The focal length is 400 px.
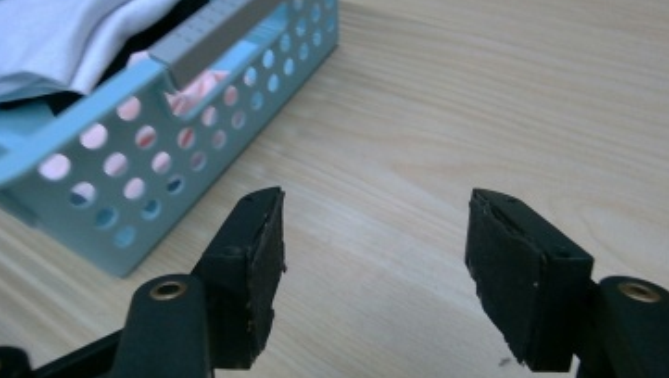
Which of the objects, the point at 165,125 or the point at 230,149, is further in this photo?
the point at 230,149

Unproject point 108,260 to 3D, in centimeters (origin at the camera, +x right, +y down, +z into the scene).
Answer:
(-9.1, 2.9, 16.3)

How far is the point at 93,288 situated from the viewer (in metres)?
0.177

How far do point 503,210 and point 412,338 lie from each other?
0.089 meters

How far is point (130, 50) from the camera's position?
0.235m

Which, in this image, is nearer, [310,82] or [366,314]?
[366,314]

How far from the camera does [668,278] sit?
0.532ft

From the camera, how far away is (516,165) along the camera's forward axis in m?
0.201

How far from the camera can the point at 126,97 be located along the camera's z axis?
0.407 ft

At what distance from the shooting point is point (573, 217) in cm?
18.1

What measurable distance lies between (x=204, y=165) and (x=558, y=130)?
183mm

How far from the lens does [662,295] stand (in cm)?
6.2

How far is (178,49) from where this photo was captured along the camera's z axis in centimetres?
13.5

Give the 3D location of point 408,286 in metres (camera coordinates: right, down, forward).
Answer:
(0.031, 0.041, 0.168)

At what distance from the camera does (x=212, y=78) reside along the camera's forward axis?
0.224 meters

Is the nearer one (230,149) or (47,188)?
(47,188)

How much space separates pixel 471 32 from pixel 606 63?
0.083 meters

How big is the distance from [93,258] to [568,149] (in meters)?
0.225

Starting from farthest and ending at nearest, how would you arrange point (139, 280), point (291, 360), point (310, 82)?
1. point (310, 82)
2. point (139, 280)
3. point (291, 360)

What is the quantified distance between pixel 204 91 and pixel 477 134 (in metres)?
0.146

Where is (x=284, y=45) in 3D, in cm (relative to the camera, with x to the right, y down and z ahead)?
(-2.6, -7.6, 21.3)

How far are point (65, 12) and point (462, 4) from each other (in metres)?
0.250

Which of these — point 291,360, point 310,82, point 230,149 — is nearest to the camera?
point 291,360
